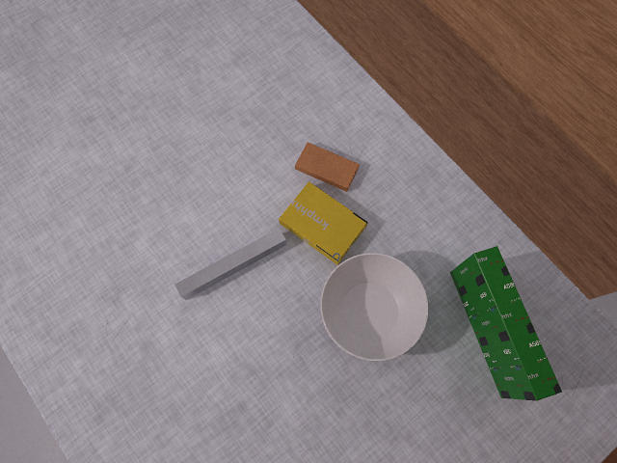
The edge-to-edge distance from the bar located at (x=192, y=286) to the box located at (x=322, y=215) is 0.009 metres.
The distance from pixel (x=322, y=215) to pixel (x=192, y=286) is 0.170 metres.
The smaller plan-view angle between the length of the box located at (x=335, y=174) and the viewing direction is 63 degrees.
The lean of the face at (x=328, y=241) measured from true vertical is 90 degrees.
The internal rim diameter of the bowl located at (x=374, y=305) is 0.111 metres.
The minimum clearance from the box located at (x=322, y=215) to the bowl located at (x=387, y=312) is 0.015 metres.
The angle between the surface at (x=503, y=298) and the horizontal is 0 degrees.
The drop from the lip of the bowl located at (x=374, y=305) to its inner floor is 0.039 metres.
